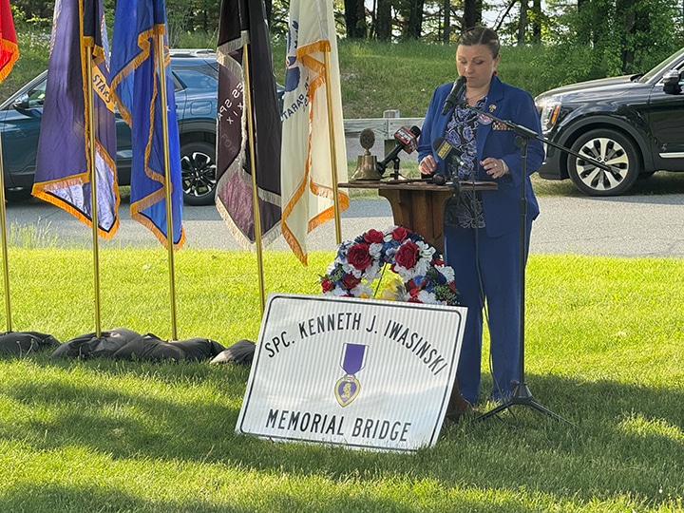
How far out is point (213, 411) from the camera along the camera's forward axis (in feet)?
18.8

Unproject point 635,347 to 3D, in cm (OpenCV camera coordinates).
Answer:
(196, 61, 708)

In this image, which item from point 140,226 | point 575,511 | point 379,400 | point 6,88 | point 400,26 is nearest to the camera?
point 575,511

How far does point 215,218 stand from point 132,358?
21.5ft

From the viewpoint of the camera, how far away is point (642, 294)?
8.49 meters

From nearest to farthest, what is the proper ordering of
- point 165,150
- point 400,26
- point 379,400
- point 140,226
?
point 379,400 < point 165,150 < point 140,226 < point 400,26

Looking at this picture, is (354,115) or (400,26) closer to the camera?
(354,115)

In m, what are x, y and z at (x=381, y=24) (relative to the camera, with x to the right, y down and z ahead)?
(1.30, -7.65, 34.94)

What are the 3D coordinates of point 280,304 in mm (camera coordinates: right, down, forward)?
(-322, 252, 5582)

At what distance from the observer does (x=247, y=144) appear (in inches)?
272

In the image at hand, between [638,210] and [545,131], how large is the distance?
82.0 inches

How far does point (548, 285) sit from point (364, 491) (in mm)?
4708

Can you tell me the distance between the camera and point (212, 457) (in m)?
5.04

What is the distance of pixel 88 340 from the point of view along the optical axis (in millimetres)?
6980

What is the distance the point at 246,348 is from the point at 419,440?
203 centimetres

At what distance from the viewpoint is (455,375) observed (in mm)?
5148

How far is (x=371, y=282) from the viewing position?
5777 millimetres

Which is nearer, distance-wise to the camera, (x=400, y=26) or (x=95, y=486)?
(x=95, y=486)

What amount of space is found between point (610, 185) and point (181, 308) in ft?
24.7

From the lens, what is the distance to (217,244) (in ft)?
38.0

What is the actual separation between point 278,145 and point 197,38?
21.2m

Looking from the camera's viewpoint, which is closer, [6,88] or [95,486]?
[95,486]

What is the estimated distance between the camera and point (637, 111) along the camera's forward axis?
45.6ft
